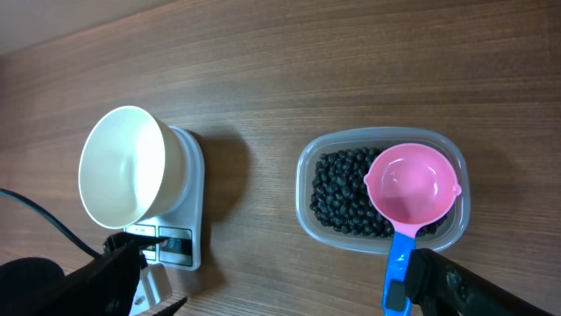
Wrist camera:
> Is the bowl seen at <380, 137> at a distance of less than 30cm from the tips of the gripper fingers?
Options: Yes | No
Yes
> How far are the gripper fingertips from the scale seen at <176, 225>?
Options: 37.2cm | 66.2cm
37.2cm
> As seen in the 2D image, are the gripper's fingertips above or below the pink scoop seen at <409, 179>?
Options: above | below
below
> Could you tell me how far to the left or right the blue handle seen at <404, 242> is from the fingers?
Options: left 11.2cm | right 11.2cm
right 11.2cm
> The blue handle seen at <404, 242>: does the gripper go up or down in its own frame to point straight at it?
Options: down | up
down
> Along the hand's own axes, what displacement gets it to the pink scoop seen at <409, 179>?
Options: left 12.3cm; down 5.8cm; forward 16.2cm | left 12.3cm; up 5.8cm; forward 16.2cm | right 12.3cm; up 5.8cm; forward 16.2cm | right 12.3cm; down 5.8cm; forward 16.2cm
right 12.3cm; down 5.8cm; forward 16.2cm
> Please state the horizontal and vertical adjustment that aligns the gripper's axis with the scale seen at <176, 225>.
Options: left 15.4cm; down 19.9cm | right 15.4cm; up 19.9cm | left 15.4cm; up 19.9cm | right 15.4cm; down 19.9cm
left 15.4cm; down 19.9cm
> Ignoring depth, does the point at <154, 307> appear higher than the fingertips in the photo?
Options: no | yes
no
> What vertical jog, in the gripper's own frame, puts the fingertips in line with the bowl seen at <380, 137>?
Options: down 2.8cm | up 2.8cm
down 2.8cm
